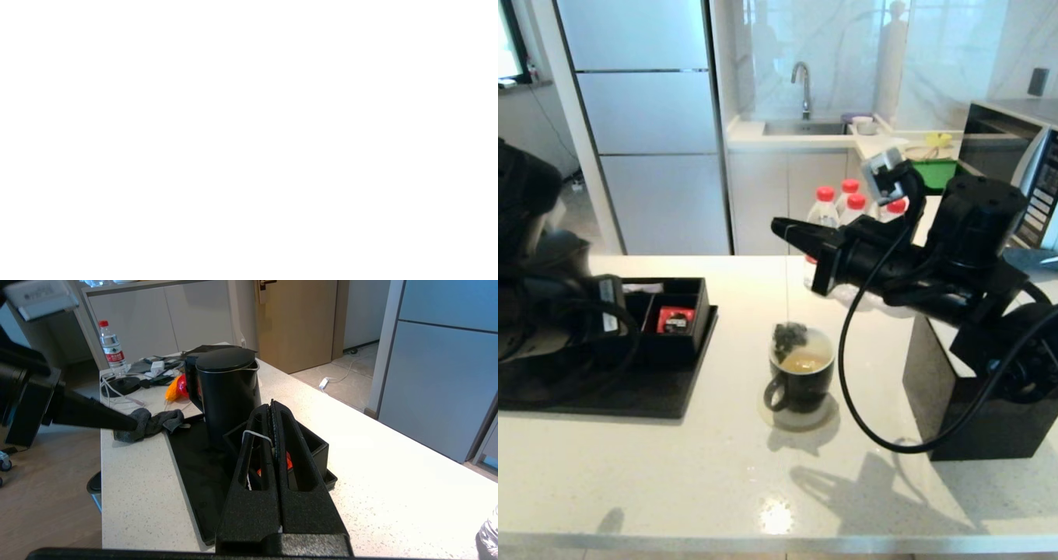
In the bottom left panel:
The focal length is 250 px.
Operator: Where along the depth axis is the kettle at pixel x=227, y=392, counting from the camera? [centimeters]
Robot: Relative to the camera, the kettle at pixel x=227, y=392 sits at a depth of 47.1 centimeters.
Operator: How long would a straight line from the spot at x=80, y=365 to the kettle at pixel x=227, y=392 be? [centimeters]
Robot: Going straight from the spot at x=80, y=365 to the kettle at pixel x=227, y=392 covers 437.5 centimeters.
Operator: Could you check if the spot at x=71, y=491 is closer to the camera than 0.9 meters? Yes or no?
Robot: no
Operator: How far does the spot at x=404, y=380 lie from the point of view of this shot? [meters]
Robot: From the viewpoint of this photo, the spot at x=404, y=380 is 1.460 meters away.
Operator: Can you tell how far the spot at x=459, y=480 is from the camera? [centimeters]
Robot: From the lens, the spot at x=459, y=480 is about 41.6 centimeters away.
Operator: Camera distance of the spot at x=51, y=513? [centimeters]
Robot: Relative to the camera, the spot at x=51, y=513 sits at a depth of 151.9 centimeters.
